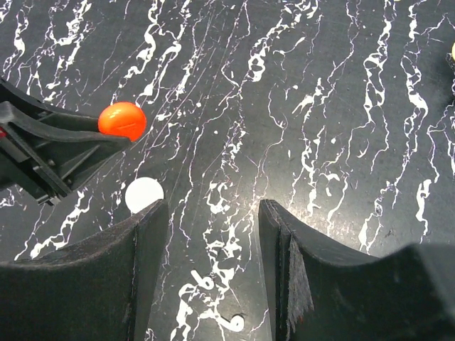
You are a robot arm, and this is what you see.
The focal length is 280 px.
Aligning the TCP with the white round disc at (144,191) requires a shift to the left.
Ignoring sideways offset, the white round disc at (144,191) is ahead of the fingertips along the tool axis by 5 in.
